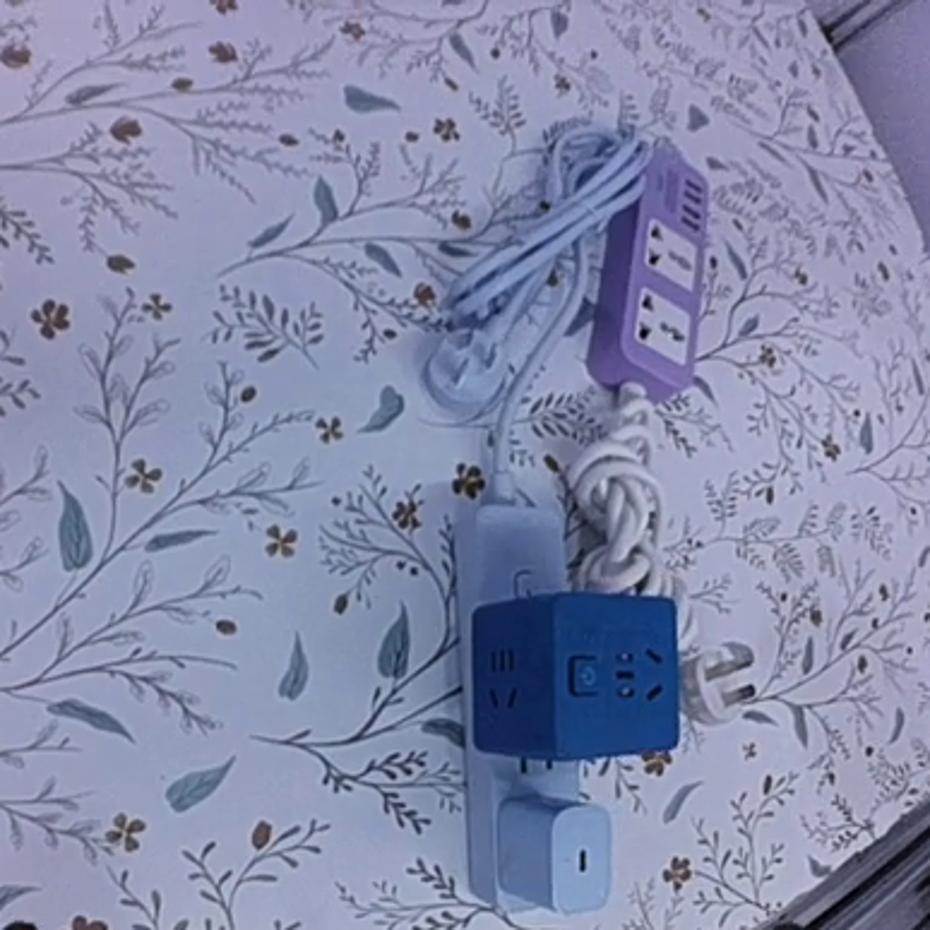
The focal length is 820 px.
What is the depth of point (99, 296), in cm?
31.9
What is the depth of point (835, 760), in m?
0.447
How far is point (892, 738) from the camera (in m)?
0.474
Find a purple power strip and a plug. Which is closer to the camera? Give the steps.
Purple power strip: pixel (657, 241), depth ~ 40.9 cm
Plug: pixel (577, 671), depth ~ 27.6 cm
Comparison: 27.6 < 40.9
Answer: plug
